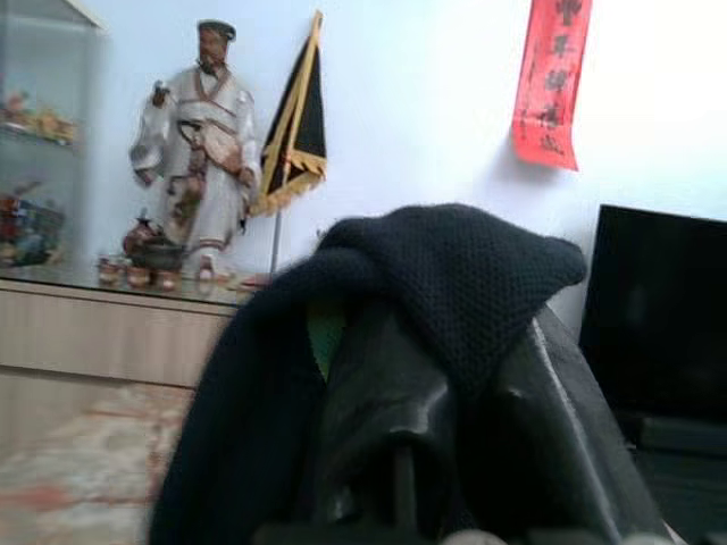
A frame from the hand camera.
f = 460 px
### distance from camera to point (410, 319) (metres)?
0.062 metres.

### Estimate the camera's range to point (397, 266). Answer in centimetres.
6.5 centimetres.

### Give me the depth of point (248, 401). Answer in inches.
3.3 inches.

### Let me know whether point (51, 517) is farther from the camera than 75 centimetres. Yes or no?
No.

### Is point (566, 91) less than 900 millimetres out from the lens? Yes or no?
No.

